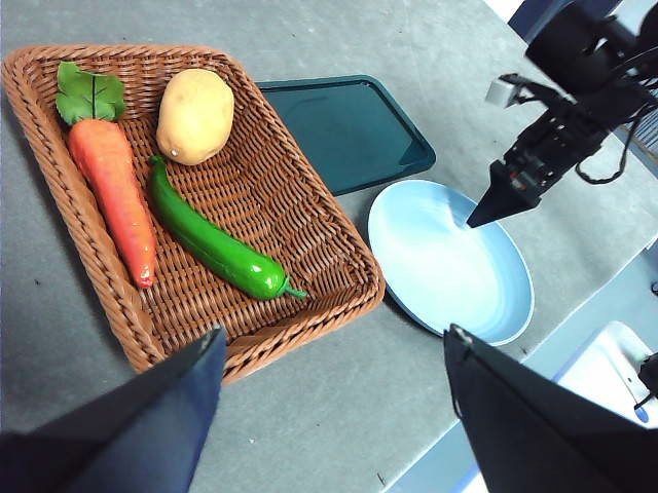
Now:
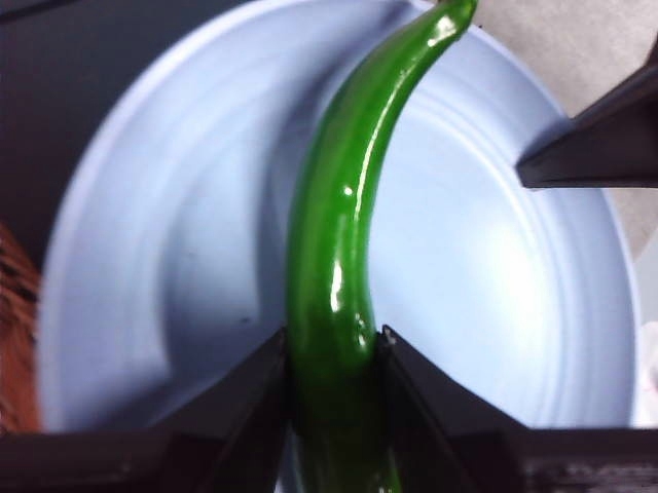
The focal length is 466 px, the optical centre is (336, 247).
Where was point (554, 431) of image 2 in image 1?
on the gripper
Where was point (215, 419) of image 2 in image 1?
on the gripper
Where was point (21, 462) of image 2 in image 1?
on the gripper
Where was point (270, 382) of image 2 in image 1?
on the gripper
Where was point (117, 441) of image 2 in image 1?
on the gripper
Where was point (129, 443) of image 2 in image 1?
on the gripper
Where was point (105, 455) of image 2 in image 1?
on the gripper
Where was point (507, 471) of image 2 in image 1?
on the gripper
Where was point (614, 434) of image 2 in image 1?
on the gripper
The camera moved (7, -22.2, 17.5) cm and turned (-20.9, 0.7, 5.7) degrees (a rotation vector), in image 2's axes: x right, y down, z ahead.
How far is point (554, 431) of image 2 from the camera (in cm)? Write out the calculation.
In image 1: it moves with the camera, so can't triangulate
Depth by eye ≈ 5.7 cm
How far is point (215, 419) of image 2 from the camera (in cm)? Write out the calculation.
In image 1: it moves with the camera, so can't triangulate
Depth by eye ≈ 8.2 cm
